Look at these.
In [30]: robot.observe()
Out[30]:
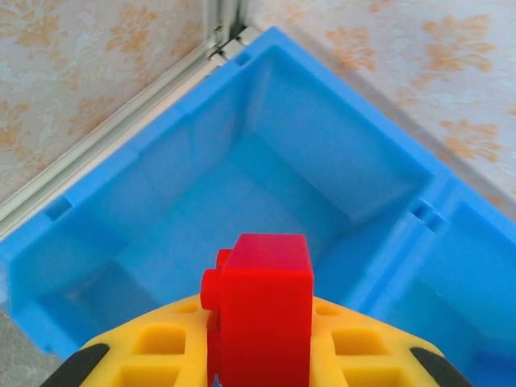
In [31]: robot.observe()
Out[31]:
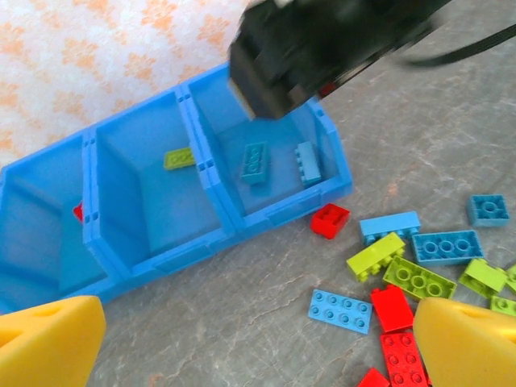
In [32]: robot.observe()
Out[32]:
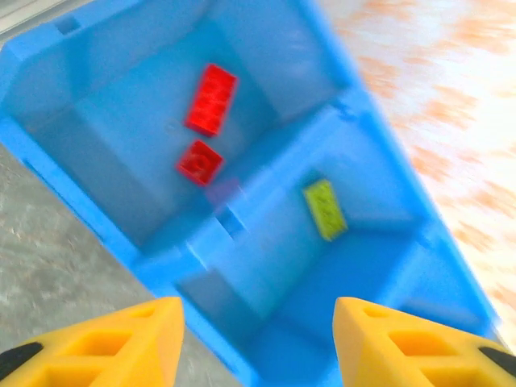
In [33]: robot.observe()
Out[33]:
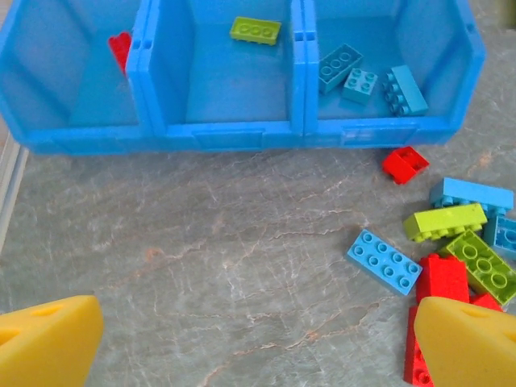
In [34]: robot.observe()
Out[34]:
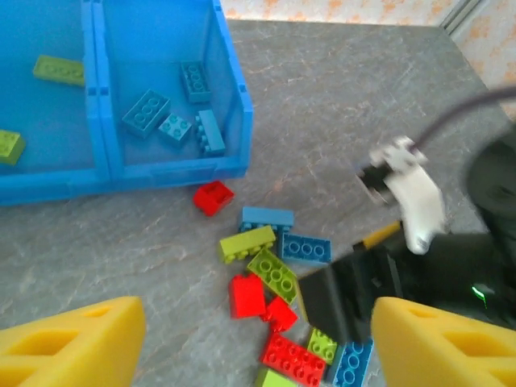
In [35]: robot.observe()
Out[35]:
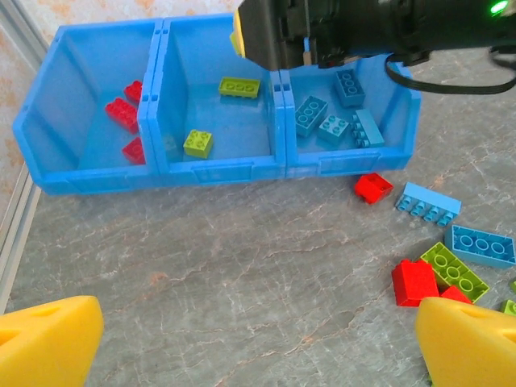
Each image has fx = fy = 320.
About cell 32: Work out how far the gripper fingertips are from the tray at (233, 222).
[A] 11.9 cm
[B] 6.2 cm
[A] 11.9 cm
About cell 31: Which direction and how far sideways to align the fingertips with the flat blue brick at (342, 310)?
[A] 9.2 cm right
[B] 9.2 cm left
[A] 9.2 cm right
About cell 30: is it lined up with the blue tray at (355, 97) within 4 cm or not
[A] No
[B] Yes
[A] No
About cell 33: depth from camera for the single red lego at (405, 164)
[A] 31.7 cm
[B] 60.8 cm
[A] 31.7 cm
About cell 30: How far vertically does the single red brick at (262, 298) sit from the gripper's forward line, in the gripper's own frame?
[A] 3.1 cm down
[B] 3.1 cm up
[B] 3.1 cm up
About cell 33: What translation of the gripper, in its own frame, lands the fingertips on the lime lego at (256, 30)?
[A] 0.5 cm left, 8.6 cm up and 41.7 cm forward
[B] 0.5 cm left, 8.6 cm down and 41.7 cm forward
[A] 0.5 cm left, 8.6 cm up and 41.7 cm forward
